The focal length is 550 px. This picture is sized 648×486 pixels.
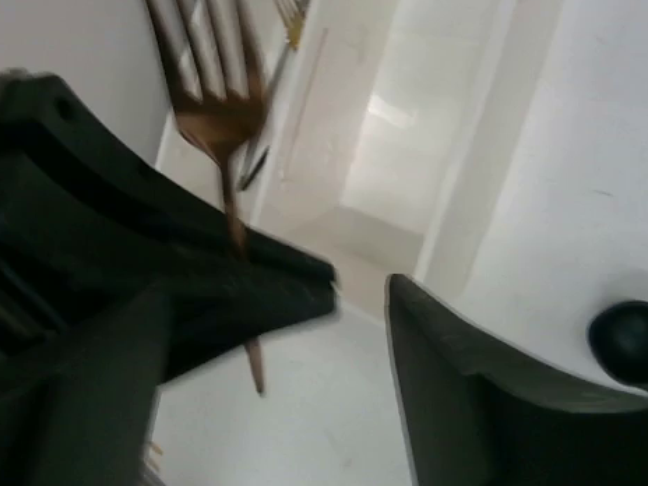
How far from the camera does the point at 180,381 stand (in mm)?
597

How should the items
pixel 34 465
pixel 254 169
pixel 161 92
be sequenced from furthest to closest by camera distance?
pixel 161 92 > pixel 254 169 > pixel 34 465

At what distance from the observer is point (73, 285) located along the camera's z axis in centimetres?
13.4

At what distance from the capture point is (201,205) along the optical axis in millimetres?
180

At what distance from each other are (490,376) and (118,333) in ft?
0.226

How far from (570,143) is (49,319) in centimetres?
33.0

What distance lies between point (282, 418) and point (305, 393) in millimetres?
37

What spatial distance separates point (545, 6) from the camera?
34.0 cm

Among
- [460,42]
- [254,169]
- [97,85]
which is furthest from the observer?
[97,85]

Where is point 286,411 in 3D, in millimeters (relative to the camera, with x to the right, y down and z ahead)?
(-34, 150, 501)

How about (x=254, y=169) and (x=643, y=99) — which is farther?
(x=254, y=169)

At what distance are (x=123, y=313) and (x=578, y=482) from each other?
8.7cm

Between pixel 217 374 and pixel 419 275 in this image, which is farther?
pixel 217 374

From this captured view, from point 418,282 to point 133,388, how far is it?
0.226 metres

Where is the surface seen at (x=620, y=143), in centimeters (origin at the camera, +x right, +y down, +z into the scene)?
(18.2, -6.2, 34.3)

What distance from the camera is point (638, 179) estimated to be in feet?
1.105

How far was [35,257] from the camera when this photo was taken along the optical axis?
0.126 m

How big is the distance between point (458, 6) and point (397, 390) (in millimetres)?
294

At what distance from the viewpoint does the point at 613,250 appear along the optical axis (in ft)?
1.130

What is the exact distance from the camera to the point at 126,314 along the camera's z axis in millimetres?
112

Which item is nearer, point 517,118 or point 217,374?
point 517,118

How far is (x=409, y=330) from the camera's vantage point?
121mm

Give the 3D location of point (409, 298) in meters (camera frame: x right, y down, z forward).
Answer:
(0.019, 0.012, 0.124)
